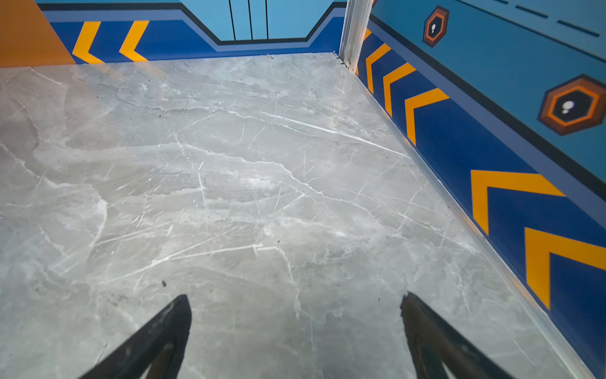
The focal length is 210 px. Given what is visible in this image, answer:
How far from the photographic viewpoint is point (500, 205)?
0.841ft

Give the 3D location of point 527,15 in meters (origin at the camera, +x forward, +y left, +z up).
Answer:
(0.210, -0.229, 0.155)

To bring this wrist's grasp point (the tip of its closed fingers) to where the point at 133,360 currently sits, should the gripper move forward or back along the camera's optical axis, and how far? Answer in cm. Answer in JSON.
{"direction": "back", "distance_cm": 3.2}

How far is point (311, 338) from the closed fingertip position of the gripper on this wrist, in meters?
0.09

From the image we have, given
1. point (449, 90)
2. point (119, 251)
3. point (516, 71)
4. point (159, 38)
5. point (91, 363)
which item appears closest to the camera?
point (91, 363)

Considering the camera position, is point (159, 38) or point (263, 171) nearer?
point (263, 171)

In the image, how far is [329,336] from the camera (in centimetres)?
16.5

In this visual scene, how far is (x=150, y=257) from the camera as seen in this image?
19.5 centimetres

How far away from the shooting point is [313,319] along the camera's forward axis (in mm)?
172

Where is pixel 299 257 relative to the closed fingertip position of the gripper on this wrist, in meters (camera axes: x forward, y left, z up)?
(0.107, -0.004, -0.016)

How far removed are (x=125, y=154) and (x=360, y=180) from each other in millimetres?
299

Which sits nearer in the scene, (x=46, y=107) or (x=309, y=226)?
(x=309, y=226)

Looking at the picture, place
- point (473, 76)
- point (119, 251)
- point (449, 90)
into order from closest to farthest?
1. point (119, 251)
2. point (473, 76)
3. point (449, 90)

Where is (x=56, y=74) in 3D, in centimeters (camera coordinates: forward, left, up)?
(37.6, 42.5, 18.0)

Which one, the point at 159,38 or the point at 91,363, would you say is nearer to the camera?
the point at 91,363

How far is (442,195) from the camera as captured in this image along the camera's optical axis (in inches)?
9.96

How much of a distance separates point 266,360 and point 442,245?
190mm

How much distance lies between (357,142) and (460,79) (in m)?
0.15

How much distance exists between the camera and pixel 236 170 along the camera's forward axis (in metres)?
0.26

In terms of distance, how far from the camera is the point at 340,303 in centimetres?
17.9

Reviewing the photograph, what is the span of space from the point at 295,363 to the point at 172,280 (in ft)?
0.39

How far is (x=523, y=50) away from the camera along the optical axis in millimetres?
216

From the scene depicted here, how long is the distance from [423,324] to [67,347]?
0.23m

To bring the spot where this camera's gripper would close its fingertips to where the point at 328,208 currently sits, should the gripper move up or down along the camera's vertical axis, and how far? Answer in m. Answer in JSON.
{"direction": "up", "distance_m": 0.024}

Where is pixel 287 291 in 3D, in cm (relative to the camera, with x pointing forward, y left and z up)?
(18.4, 0.8, -8.7)

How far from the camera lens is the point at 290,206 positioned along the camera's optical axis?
0.775ft

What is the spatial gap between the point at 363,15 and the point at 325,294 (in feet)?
1.70
